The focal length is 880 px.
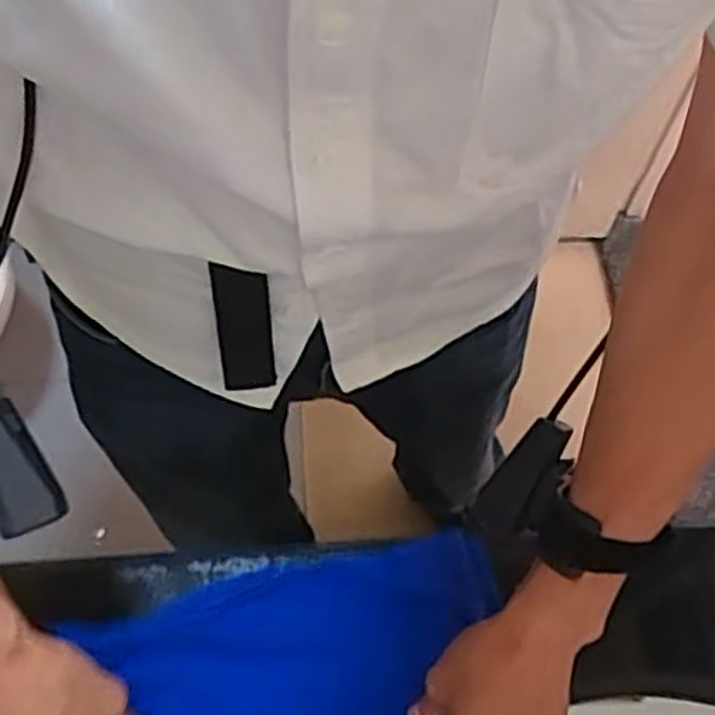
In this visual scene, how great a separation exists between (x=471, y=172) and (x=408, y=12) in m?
0.099

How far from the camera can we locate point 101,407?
2.152ft

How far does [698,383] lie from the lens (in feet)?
1.322

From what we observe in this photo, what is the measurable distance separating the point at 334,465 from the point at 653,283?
3.392 ft

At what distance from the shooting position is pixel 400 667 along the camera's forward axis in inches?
23.31

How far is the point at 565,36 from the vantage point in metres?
0.278

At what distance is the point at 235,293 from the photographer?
1.591 ft

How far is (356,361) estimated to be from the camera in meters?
0.562

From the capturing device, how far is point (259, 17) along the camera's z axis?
0.897 ft

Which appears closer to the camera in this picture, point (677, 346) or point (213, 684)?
point (677, 346)

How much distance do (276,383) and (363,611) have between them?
17.9 centimetres

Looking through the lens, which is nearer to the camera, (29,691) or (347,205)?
(347,205)

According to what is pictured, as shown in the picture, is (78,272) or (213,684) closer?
(78,272)

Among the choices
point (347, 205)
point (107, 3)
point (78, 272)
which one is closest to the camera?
point (107, 3)

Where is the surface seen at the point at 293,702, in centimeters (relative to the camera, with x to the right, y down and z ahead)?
(-4.2, 22.8, 58.3)

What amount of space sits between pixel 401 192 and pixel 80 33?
13.8 centimetres

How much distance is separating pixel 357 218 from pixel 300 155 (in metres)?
0.042

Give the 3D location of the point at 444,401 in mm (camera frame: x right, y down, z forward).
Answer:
(71, 36, 719)

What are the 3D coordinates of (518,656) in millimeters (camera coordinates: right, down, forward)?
(85, 157, 466)

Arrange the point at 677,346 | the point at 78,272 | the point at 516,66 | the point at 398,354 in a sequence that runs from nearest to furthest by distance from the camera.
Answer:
the point at 516,66
the point at 677,346
the point at 78,272
the point at 398,354

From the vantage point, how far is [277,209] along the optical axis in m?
0.352

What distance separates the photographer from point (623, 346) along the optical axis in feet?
1.387

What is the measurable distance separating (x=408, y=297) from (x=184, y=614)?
269mm
